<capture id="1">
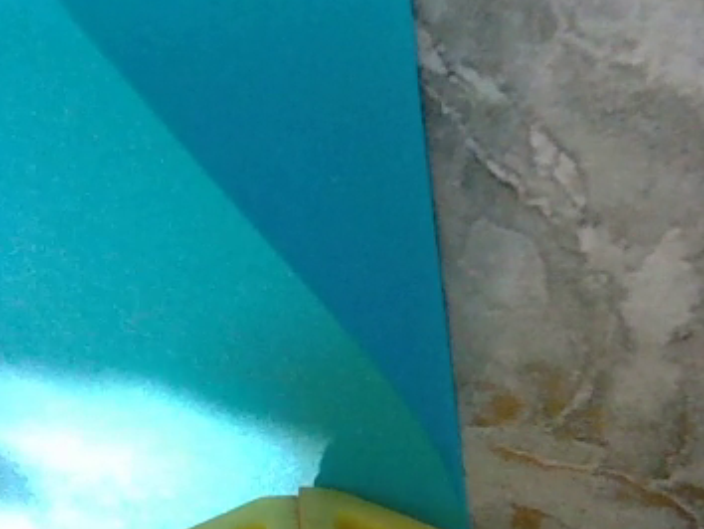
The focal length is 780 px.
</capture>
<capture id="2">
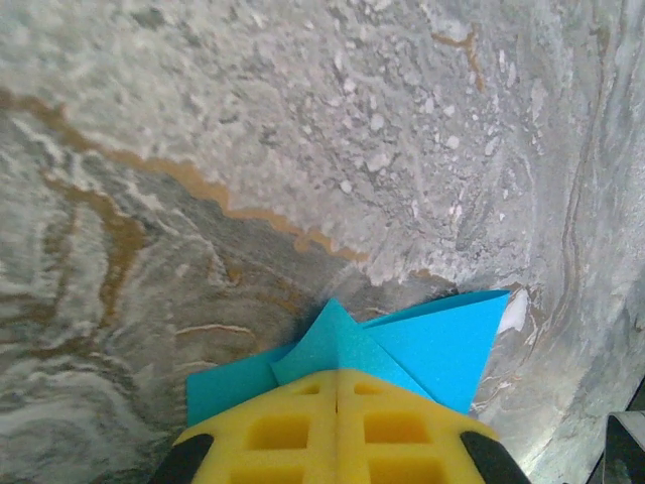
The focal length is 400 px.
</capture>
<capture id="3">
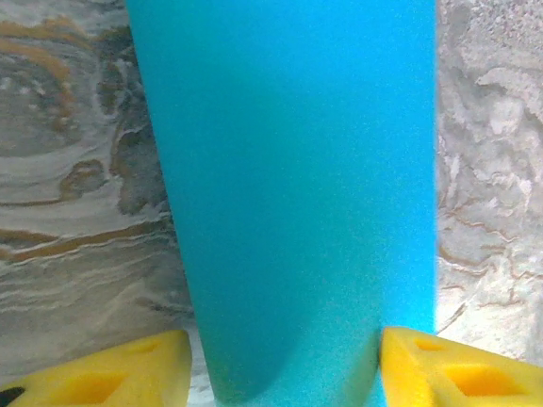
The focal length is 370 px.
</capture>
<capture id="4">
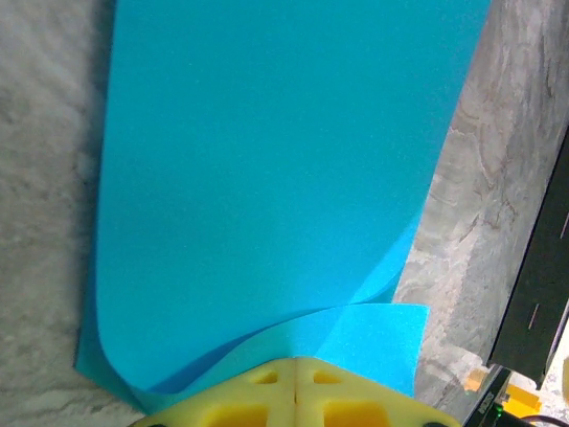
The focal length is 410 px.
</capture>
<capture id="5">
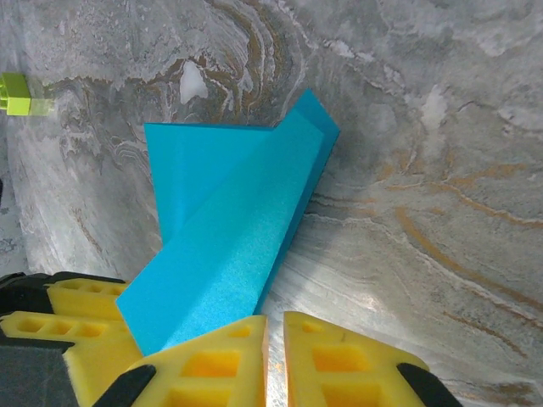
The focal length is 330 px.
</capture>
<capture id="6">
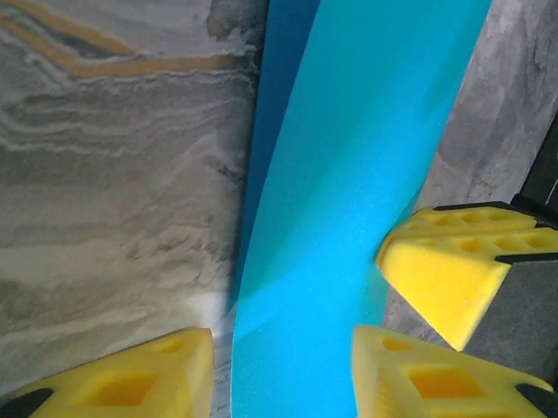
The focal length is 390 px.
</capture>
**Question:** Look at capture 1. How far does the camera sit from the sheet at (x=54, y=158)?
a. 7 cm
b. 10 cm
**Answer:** b

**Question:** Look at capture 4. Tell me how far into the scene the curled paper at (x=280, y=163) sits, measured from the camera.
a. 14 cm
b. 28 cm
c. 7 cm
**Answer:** c

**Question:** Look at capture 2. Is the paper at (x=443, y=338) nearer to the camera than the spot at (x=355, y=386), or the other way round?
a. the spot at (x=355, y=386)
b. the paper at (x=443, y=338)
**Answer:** a

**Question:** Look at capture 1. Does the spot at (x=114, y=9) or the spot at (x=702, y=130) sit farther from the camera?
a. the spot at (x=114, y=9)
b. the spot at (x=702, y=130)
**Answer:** a

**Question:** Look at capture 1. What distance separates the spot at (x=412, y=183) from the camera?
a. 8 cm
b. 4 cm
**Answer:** a

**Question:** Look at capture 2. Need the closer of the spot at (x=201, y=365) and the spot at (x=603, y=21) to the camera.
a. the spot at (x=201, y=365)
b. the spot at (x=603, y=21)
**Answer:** a

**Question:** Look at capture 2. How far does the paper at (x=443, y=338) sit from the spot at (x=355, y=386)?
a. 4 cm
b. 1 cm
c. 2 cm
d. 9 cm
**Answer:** a

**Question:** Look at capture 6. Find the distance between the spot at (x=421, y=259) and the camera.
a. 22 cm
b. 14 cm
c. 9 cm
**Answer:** b

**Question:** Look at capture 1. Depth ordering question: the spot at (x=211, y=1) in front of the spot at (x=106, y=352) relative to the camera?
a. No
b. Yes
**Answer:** b

